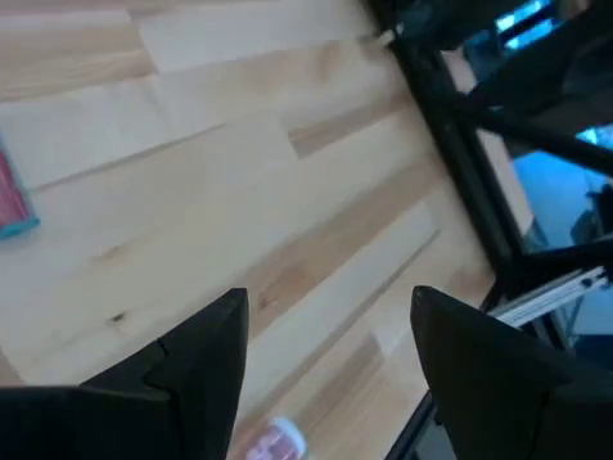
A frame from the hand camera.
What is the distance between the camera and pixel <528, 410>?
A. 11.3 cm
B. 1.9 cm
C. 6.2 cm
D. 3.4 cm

C

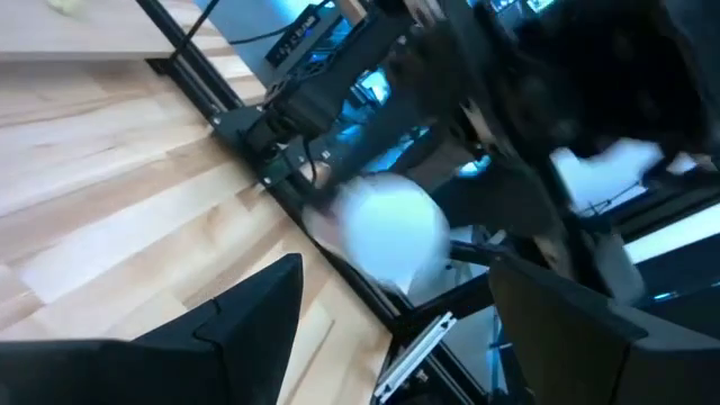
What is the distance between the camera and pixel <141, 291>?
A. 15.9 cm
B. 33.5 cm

B

